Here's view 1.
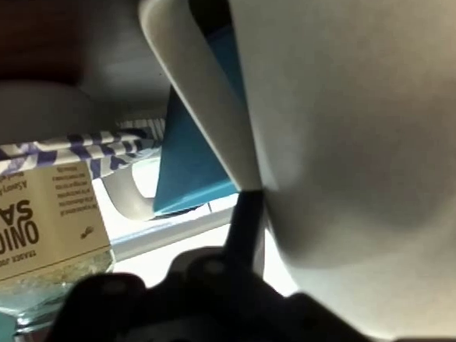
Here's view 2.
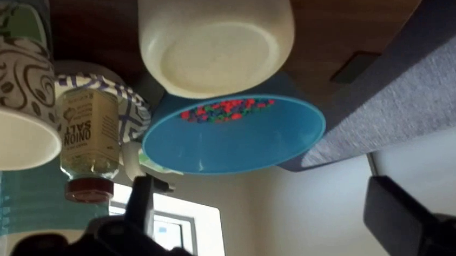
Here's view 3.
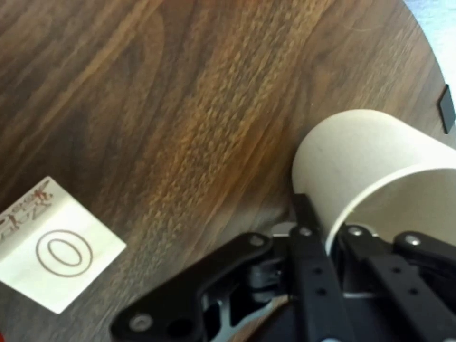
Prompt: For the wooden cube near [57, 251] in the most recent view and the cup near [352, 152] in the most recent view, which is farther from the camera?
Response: cup

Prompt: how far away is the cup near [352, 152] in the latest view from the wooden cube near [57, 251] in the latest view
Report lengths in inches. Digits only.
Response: 5.0

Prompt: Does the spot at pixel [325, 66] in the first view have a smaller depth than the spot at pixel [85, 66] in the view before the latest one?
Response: yes

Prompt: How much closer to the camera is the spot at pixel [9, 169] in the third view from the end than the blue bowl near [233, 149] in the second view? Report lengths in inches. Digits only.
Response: 10.2

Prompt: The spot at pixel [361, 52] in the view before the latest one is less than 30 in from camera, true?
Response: yes

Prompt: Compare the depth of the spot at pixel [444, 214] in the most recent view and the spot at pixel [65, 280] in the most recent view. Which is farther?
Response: spot at pixel [444, 214] in the most recent view

